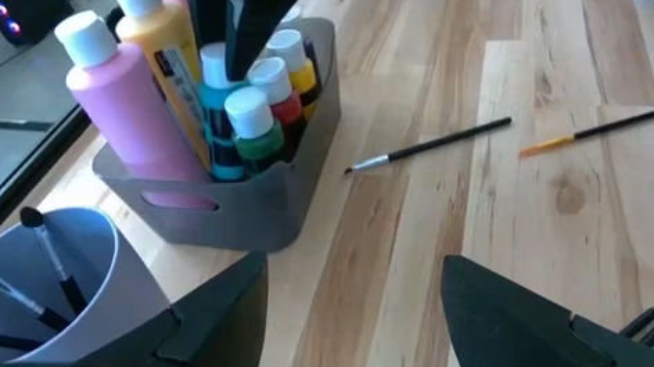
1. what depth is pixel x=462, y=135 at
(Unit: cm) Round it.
36 cm
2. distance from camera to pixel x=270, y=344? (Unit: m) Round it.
0.27 m
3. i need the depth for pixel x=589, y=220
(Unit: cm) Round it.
29 cm
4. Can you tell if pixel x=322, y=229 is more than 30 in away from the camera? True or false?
false
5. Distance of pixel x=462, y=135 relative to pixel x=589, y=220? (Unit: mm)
114 mm
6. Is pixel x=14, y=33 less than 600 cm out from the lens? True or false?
true
